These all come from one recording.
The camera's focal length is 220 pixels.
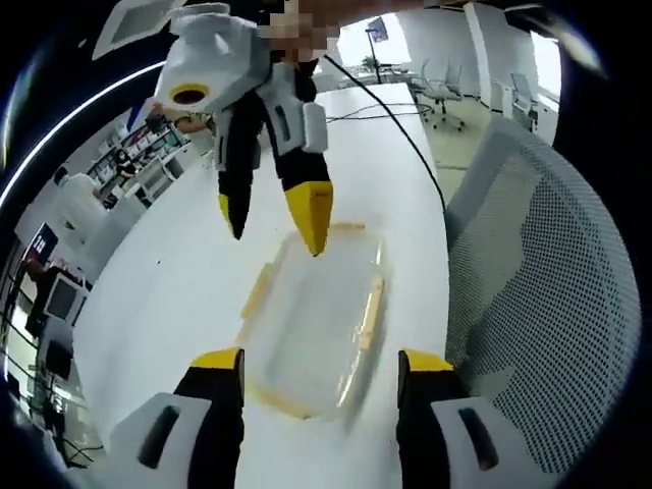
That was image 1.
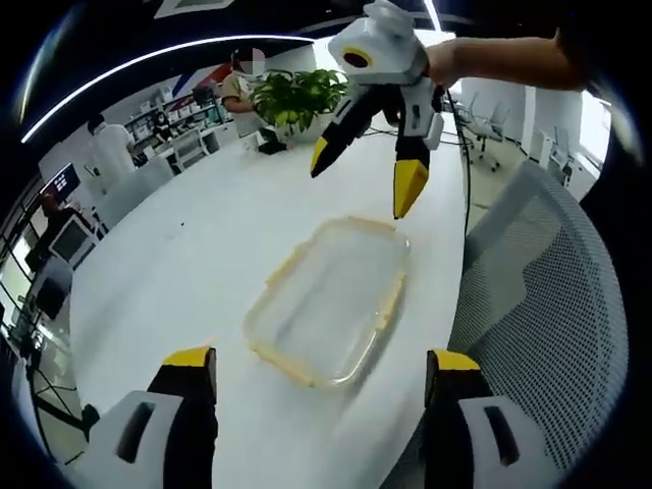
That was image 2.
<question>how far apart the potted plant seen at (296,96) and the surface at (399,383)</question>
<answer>Estimated: 82.1cm.</answer>
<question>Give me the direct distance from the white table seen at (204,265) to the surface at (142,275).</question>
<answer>Around 19.2cm, point to point.</answer>
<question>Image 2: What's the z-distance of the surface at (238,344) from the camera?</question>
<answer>It's 22.8cm away.</answer>
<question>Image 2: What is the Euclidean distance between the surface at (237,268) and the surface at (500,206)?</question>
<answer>I'd say 41.0cm.</answer>
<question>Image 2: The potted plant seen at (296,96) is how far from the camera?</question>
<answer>Somewhere near 61.2cm.</answer>
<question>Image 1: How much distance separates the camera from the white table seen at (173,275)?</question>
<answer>It's 37.0cm away.</answer>
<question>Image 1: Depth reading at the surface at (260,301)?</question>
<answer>It's 27.2cm away.</answer>
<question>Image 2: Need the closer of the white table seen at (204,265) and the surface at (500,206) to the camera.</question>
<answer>The surface at (500,206) is the nearer one.</answer>
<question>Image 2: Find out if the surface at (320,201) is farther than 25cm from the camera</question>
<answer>Yes</answer>
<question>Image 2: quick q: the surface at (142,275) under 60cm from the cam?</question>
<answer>Yes</answer>
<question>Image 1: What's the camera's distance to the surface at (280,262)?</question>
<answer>Maybe 31.1cm.</answer>
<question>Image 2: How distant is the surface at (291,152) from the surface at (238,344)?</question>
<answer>roughly 66.7cm</answer>
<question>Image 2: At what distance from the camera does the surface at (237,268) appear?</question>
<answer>Roughly 32.2cm from the viewpoint.</answer>
